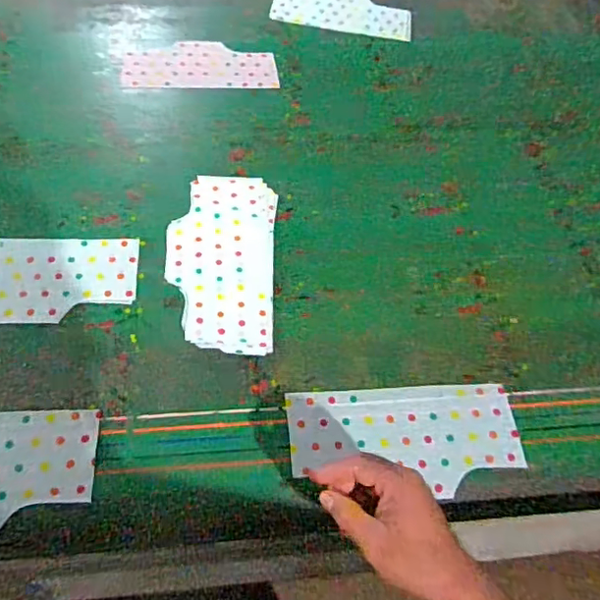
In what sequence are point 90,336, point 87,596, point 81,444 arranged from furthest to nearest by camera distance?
1. point 90,336
2. point 81,444
3. point 87,596

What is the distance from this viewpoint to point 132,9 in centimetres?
114.5

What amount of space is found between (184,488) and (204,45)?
822mm

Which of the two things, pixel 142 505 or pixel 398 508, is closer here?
pixel 398 508

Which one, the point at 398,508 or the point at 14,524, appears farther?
the point at 14,524

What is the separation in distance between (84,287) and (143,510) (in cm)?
30.9

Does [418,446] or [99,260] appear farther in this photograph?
[99,260]

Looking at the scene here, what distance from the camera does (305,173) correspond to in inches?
36.97

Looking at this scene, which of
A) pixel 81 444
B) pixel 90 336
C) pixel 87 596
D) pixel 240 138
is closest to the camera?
pixel 87 596

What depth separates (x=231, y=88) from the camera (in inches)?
40.37

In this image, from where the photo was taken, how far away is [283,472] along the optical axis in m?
0.685

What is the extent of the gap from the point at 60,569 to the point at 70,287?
0.351 metres

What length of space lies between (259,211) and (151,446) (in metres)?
0.381

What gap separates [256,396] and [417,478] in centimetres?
26.4

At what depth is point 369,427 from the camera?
72.4 cm

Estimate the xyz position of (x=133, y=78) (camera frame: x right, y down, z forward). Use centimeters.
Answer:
(-31.2, -41.6, 101.4)

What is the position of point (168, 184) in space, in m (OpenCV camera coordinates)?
(-0.210, -0.185, 0.875)

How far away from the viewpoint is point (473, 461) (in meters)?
0.718

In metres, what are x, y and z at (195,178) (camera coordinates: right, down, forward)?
(-0.168, -0.197, 0.890)

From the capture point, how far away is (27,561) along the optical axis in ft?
1.975

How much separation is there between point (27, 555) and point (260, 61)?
0.898 metres

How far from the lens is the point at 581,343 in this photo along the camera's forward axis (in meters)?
0.876

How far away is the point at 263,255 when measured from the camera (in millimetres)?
822
